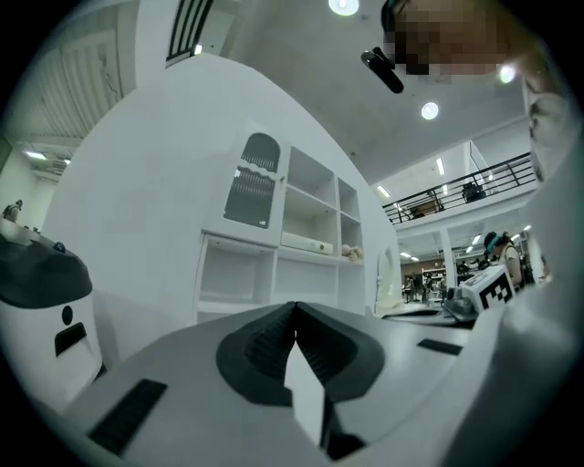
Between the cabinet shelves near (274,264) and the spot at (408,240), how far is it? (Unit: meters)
4.75 m.

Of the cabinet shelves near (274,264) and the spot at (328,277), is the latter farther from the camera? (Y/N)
Y.

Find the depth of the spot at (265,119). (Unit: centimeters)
100 cm.

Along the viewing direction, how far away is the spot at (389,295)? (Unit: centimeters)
145 cm.

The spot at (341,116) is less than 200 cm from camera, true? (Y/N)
N.

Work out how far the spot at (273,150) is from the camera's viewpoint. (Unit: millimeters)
664 mm.

